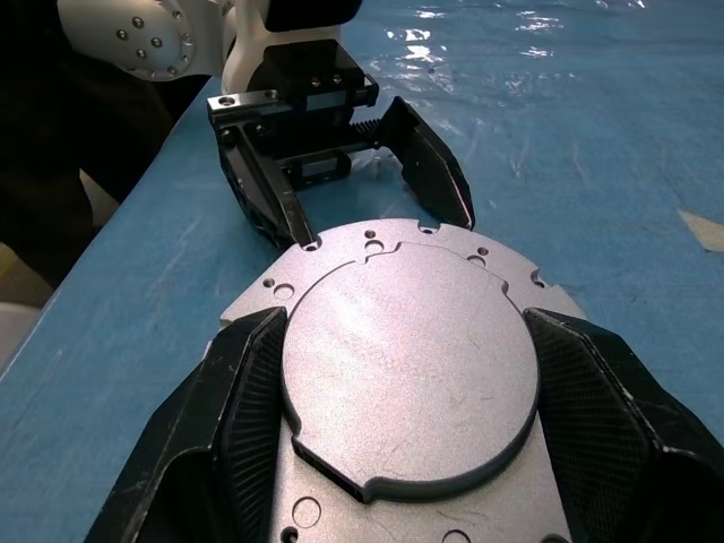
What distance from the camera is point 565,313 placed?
99 millimetres

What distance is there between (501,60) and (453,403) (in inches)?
11.19

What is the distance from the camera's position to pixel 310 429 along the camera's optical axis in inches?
3.03

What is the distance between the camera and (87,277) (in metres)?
0.171

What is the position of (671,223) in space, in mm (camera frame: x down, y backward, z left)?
(-20, -183, -129)

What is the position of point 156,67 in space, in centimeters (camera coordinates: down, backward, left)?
(-11.0, -23.6, 10.7)

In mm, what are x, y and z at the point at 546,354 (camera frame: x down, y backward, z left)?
(16, -88, -37)

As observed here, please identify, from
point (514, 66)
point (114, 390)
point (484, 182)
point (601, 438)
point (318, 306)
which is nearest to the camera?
point (601, 438)

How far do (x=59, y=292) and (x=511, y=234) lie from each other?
0.175 meters

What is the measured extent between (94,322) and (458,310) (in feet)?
0.423

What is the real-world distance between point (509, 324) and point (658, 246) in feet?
0.395

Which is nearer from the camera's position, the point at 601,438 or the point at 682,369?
the point at 601,438

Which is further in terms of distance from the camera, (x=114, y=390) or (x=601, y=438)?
(x=114, y=390)

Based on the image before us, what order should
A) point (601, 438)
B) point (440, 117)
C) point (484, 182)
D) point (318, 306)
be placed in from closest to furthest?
point (601, 438), point (318, 306), point (484, 182), point (440, 117)

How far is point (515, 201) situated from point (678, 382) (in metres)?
0.091

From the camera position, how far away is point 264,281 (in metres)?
0.107

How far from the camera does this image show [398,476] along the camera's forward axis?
7.1 cm

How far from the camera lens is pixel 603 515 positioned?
67 millimetres

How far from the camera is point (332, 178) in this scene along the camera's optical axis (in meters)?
0.210

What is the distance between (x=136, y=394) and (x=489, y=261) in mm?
110

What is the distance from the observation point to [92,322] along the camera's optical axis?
0.509 ft

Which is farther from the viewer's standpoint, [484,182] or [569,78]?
[569,78]

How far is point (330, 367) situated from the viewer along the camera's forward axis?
0.086 metres
